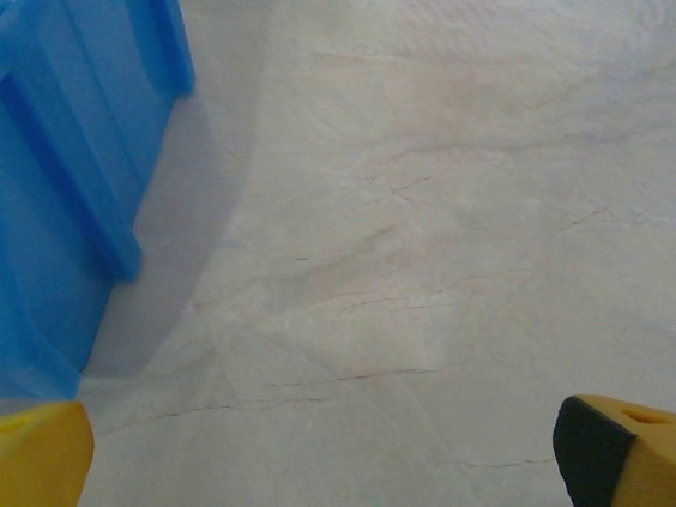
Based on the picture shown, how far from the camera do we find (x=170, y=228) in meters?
0.218

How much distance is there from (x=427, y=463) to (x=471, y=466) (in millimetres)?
14

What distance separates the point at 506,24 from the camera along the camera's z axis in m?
0.333

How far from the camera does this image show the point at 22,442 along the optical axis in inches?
2.79

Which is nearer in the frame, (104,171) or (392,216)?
(104,171)

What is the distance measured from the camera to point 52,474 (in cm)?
7.9

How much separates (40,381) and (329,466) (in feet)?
0.304

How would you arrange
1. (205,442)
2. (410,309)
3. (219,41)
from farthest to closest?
(219,41), (410,309), (205,442)

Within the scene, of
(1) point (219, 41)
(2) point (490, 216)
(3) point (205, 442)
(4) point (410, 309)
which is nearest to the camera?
(3) point (205, 442)

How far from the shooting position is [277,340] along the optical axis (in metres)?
0.183

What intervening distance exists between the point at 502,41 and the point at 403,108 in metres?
0.105

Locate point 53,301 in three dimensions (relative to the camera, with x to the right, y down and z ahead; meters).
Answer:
(-0.091, 0.015, 0.146)

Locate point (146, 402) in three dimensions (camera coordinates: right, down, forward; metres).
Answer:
(-0.069, 0.054, 0.167)

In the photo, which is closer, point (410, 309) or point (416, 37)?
point (410, 309)

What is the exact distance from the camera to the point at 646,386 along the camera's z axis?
0.173m

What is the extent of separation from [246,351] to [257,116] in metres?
0.148

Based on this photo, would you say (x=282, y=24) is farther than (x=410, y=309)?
Yes

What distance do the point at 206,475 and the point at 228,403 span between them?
0.024 m

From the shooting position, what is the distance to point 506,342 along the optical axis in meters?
0.183

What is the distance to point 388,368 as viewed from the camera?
0.579ft

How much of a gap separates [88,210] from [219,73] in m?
0.173

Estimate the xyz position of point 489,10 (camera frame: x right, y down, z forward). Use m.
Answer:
(0.111, -0.179, 0.346)

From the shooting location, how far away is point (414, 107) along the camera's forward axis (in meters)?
0.274
